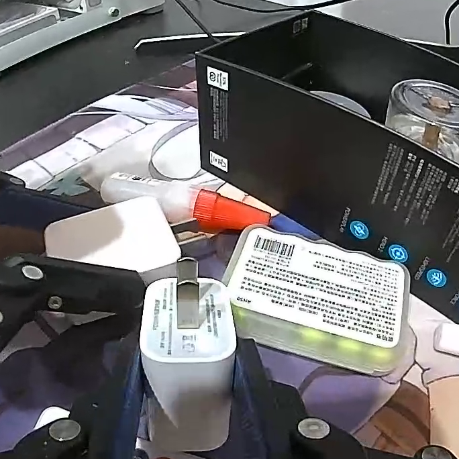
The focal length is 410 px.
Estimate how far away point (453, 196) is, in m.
0.130
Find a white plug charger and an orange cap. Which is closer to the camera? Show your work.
White plug charger: at (187, 320), depth ≈ 11.4 cm
Orange cap: at (221, 214), depth ≈ 19.2 cm
Comparison: 11.4 < 19.2
Closer to the camera: white plug charger
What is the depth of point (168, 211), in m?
0.193
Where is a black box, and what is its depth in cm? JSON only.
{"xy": [370, 190], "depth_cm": 16.0}
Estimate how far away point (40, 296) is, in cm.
12.4
